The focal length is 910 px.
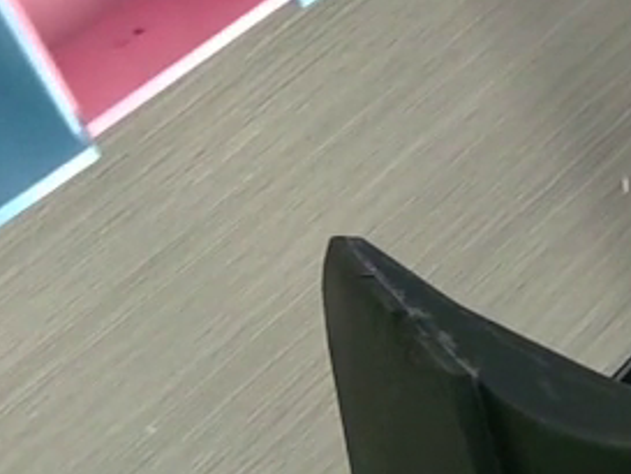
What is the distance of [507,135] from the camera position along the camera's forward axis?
1.454 ft

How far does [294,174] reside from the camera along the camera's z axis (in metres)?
0.375

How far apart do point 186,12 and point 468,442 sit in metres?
0.209

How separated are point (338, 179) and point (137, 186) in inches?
3.70

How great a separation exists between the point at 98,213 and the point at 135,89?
3.69 inches

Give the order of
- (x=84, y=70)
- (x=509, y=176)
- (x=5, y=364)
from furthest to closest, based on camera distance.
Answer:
(x=509, y=176) > (x=5, y=364) > (x=84, y=70)

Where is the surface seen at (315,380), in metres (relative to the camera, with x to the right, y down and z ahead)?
(-0.001, 0.062, 0.410)

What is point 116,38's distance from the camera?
28.0 centimetres

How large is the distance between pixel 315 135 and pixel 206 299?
3.16 inches

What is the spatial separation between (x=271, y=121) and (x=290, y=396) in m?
0.122

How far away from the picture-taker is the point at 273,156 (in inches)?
14.43

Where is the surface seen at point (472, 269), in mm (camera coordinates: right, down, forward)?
(73, 14, 452)

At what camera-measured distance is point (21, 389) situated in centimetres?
32.7

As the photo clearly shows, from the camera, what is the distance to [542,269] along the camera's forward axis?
0.483 m

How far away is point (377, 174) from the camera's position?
0.402 m

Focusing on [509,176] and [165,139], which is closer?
[165,139]

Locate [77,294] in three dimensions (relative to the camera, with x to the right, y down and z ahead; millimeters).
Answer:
(-87, 21, 330)

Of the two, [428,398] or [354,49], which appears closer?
[428,398]

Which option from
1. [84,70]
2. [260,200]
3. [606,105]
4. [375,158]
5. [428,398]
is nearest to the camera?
[428,398]

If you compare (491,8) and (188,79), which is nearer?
(188,79)

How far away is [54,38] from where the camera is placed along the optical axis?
0.960 feet

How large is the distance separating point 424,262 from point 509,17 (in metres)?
0.119

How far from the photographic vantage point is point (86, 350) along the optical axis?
0.338 metres
